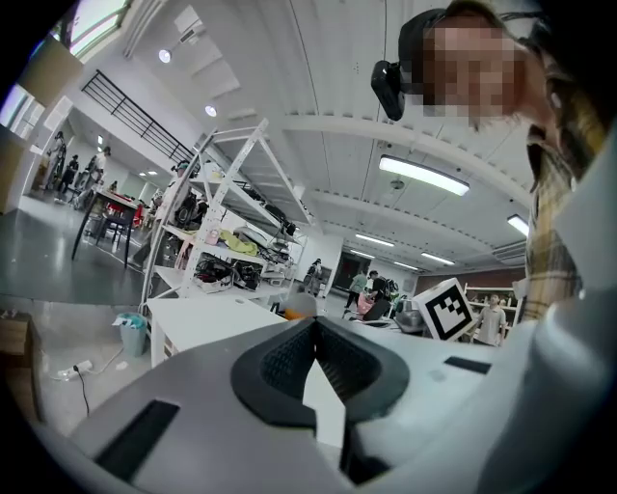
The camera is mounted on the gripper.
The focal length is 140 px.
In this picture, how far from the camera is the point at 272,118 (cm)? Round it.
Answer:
Approx. 150 cm.
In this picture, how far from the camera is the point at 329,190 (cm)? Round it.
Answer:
Approx. 326 cm.
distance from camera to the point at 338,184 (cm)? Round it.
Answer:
Approx. 290 cm.
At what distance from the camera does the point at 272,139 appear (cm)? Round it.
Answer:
Approx. 180 cm.
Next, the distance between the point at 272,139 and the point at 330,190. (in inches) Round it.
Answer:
Approx. 70 in.
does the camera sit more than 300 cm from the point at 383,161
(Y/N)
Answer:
N.
